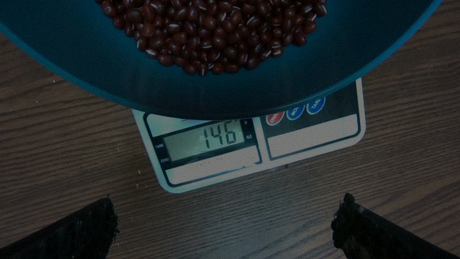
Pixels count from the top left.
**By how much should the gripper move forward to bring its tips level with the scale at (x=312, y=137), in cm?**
~7.5 centimetres.

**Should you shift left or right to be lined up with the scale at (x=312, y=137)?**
Right.

